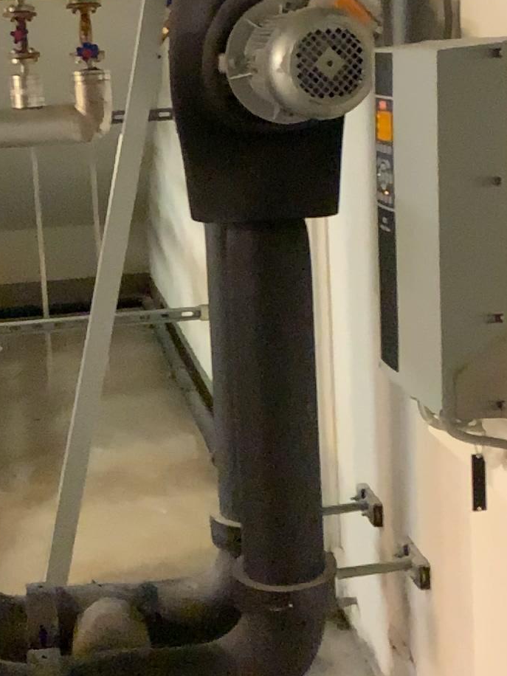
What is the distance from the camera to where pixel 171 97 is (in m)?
2.07

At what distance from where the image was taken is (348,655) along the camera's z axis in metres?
2.71

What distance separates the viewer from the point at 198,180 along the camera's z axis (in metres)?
2.02

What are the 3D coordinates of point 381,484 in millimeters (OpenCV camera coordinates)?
(261, 296, 2451)

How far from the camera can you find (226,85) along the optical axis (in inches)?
71.4

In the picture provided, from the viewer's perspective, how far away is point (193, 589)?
8.18ft

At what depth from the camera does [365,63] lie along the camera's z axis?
1534 mm

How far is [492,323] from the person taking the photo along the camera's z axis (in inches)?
51.9

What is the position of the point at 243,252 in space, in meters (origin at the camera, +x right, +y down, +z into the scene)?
(-0.02, -0.16, 2.14)

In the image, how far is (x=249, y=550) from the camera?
2.36m

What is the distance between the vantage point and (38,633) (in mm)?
2297
